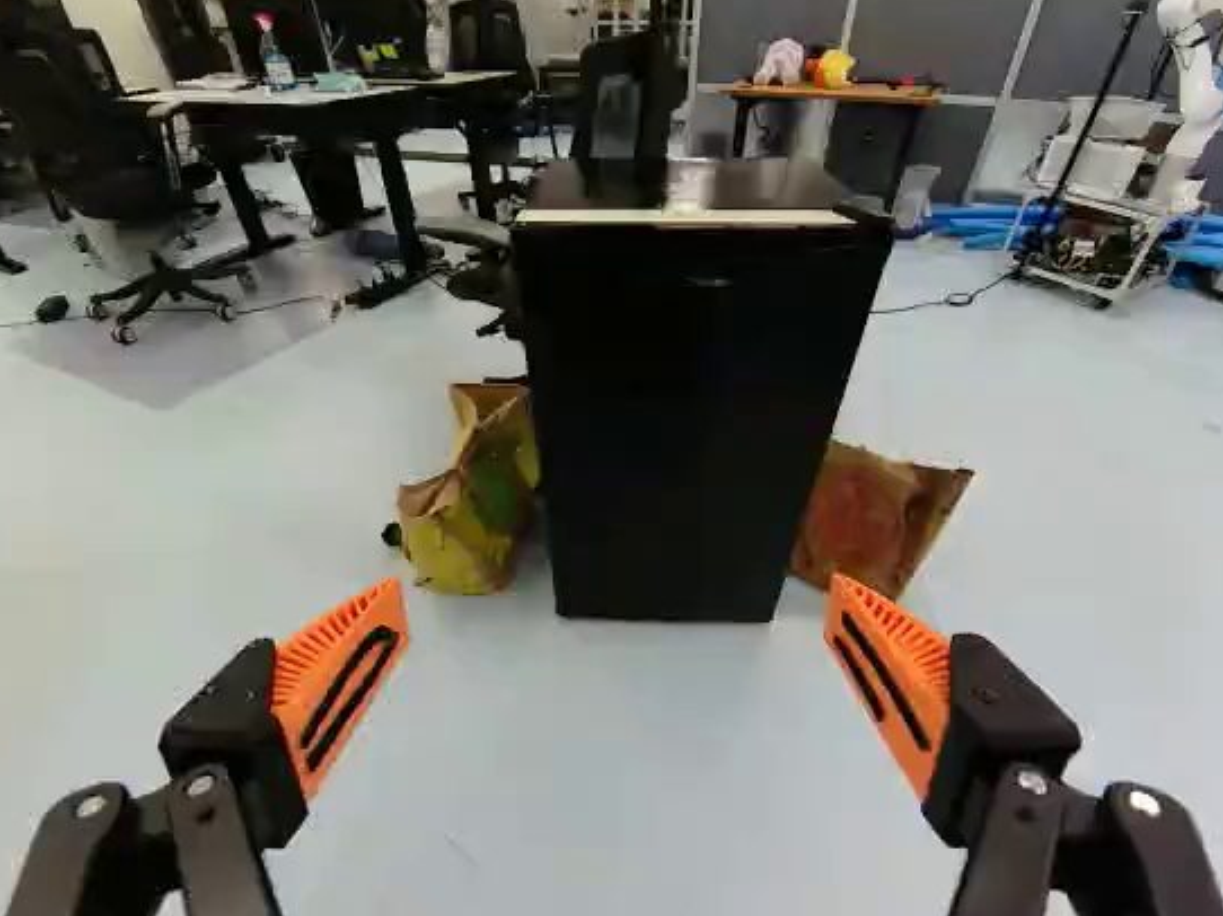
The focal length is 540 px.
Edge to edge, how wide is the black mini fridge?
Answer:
17.4 inches
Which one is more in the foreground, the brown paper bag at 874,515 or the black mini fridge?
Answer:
the black mini fridge
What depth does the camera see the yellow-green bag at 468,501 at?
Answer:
44.7 inches
